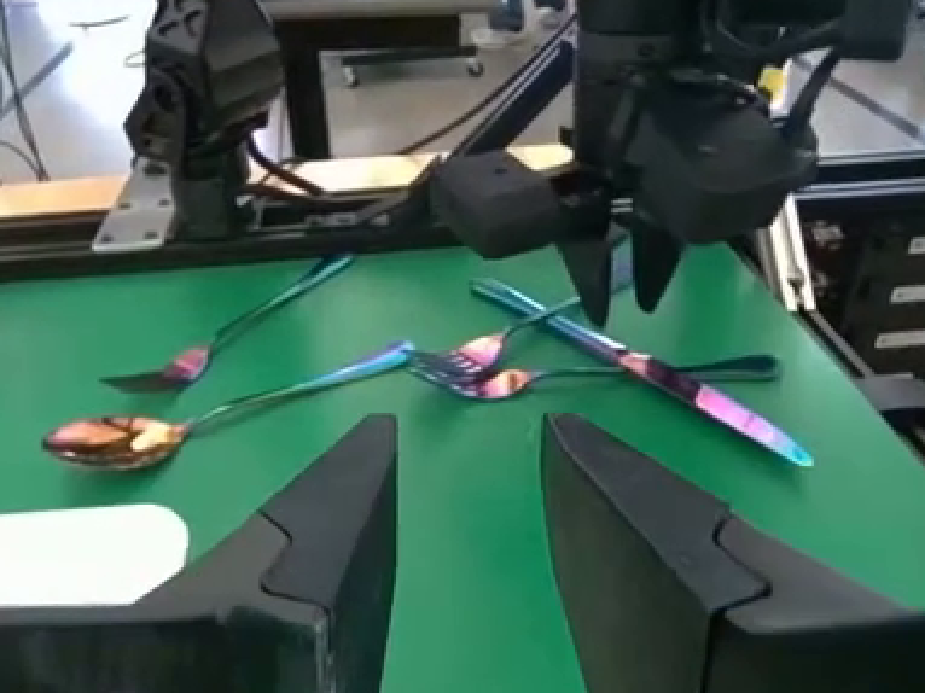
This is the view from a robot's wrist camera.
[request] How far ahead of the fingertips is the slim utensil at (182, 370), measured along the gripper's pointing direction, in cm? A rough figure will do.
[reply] 31
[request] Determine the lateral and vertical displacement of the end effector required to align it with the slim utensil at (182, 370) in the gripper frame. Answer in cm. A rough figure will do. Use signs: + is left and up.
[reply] 14, -13
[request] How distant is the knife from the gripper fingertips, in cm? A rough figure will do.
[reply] 33
